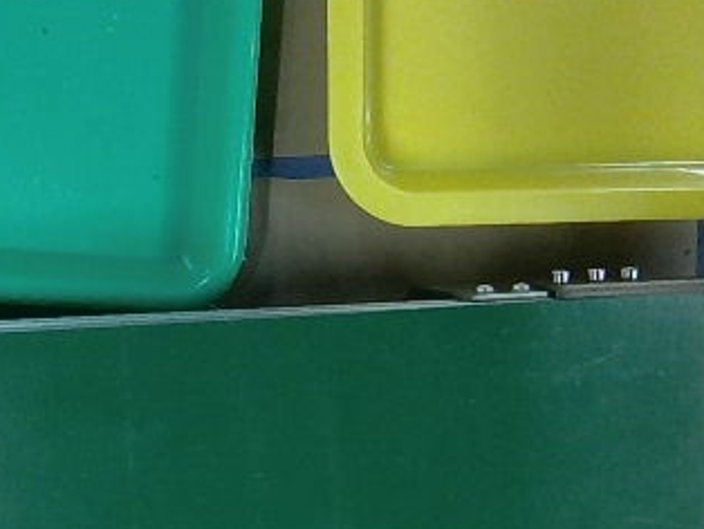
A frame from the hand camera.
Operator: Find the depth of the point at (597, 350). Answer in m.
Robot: About 0.421 m.
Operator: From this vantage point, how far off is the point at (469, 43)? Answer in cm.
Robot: Estimated at 47.1 cm.
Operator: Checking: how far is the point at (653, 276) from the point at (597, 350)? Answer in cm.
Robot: They're about 9.4 cm apart.
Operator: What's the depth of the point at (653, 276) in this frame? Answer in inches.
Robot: I'd estimate 19.7 in.
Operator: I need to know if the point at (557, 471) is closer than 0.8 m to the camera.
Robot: yep
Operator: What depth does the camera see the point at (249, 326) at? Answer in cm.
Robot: Maybe 39.2 cm.
